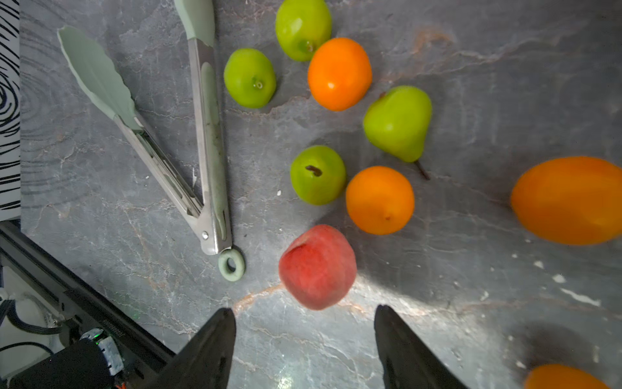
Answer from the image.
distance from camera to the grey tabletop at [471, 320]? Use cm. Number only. 11.6
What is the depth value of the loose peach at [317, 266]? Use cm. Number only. 10.6
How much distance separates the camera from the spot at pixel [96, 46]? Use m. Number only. 0.202
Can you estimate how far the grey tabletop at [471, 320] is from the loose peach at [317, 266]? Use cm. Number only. 8.9
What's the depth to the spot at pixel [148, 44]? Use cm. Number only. 19.2
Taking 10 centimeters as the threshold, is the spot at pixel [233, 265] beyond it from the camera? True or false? true
